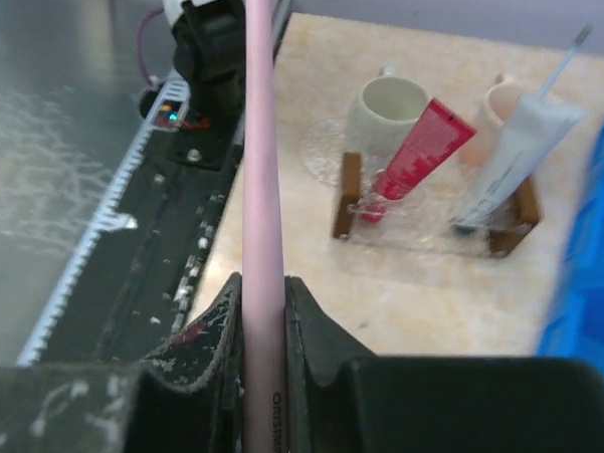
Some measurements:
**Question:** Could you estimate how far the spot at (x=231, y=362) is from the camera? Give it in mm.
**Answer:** Estimated at 76mm.

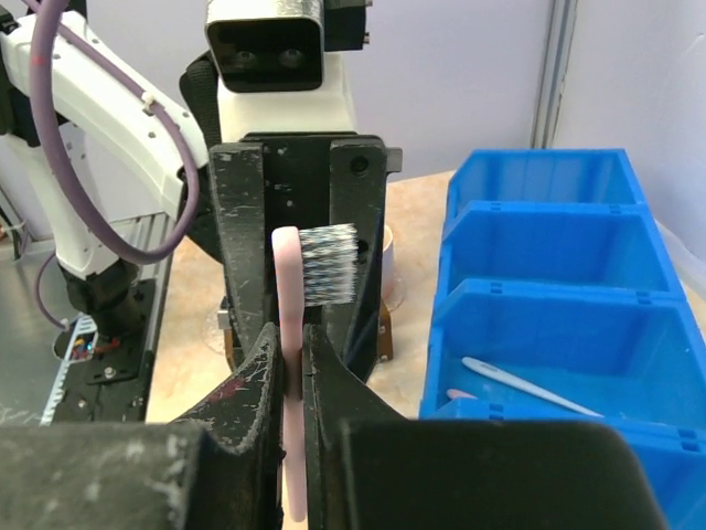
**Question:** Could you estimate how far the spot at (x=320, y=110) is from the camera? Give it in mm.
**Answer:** Estimated at 199mm.

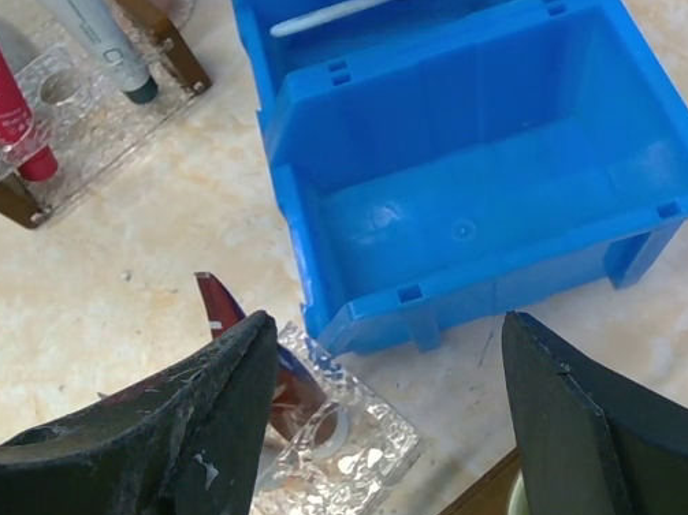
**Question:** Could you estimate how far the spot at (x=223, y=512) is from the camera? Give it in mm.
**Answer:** Estimated at 107mm.

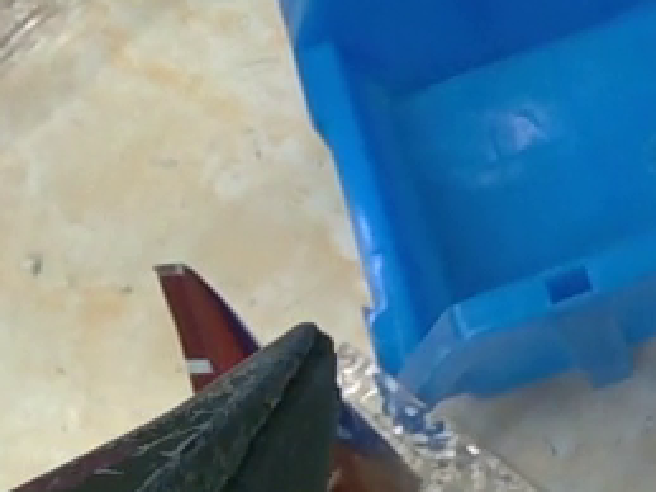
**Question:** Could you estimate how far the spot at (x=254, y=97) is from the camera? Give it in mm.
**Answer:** Estimated at 465mm.

